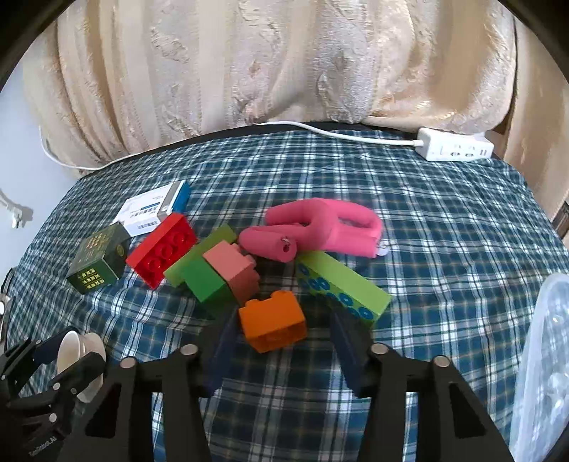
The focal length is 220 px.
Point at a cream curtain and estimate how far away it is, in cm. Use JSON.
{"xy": [285, 64], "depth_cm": 25.3}
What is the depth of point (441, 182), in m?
0.217
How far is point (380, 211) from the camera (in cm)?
19.3
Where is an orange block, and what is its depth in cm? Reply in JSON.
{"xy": [272, 320], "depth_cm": 10.7}
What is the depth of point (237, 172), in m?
0.266
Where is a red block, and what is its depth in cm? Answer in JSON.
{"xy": [162, 249], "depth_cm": 16.1}
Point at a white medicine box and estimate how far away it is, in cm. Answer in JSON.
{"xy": [153, 210], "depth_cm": 20.3}
